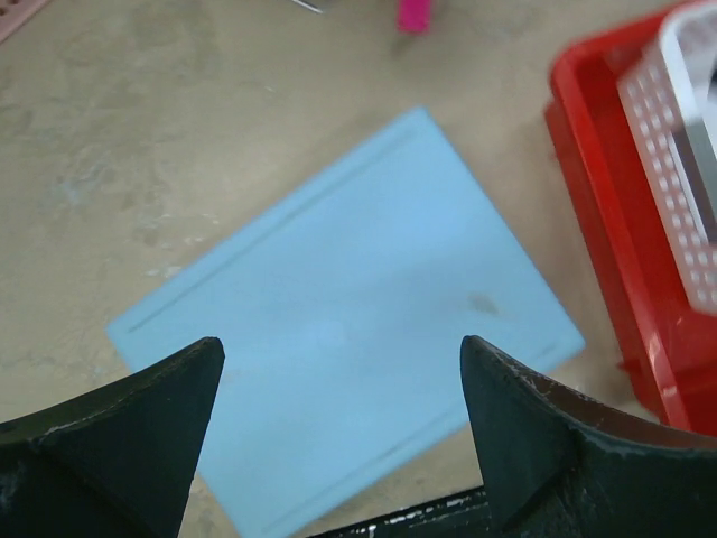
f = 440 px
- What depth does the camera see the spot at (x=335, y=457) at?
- about 28.8cm
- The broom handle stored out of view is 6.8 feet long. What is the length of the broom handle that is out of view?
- 6.8 feet
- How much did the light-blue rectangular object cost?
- Can't tell from the photo.
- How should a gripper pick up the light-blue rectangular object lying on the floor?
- Grip it gently by one edge and lift it slowly, keeping it level.
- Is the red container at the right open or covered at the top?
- The red container is open at the top.
